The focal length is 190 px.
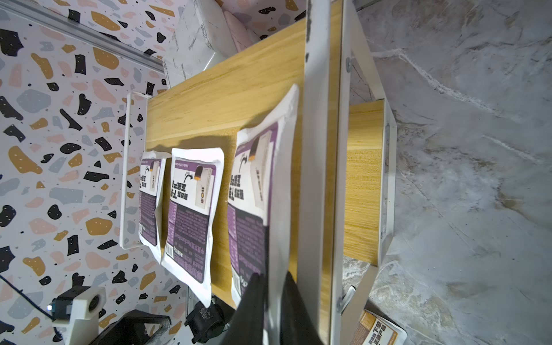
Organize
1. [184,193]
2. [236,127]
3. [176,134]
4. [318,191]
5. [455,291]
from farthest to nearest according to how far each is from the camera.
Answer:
1. [455,291]
2. [176,134]
3. [184,193]
4. [236,127]
5. [318,191]

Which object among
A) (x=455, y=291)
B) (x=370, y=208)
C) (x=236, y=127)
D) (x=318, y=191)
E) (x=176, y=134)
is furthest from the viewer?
(x=455, y=291)

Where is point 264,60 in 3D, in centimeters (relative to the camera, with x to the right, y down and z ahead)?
(-0.6, -7.6, 14.3)

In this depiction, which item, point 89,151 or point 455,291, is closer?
point 455,291

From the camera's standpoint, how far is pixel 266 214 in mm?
86

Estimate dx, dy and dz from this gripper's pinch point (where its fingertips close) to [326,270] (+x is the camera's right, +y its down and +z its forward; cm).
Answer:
(2.9, 0.0, 0.9)

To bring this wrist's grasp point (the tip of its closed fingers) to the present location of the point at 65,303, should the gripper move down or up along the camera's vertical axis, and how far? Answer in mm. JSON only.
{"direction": "down", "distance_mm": 119}

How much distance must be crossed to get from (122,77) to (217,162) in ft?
2.382

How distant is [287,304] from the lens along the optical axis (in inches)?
2.83

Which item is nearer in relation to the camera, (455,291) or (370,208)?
(370,208)

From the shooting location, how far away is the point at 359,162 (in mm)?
259

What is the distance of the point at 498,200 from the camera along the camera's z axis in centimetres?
28.9

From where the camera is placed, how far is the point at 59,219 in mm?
551

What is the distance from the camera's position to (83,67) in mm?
576

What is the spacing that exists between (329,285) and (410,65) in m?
0.423

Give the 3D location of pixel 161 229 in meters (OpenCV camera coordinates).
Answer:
(-0.128, 0.063, 0.222)

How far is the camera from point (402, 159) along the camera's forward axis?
1.199 ft

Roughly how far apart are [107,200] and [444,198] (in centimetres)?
88.6

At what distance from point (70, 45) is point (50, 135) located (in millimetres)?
247

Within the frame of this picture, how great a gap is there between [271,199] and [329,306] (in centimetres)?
6.6

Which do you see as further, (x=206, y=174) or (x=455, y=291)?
(x=455, y=291)

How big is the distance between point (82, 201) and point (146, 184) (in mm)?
552

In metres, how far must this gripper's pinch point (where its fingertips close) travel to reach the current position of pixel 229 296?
0.084

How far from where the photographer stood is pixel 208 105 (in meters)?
0.186

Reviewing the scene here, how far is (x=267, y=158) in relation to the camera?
9.2cm

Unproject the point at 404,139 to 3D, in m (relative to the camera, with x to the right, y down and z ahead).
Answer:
(0.249, -0.057, 0.364)

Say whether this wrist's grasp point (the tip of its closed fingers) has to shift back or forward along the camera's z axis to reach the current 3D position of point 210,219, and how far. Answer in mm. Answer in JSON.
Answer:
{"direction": "forward", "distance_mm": 65}
